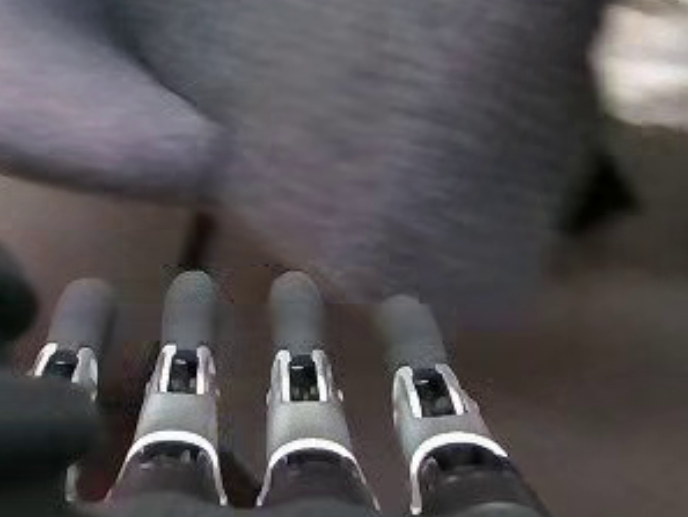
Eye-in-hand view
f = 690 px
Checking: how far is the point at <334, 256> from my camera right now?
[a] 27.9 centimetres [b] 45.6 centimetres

b

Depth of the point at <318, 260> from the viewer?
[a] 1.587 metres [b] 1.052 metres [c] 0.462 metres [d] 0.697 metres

c

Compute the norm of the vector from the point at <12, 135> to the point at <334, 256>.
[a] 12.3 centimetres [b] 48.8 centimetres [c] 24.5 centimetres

c

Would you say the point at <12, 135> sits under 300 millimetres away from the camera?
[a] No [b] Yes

a

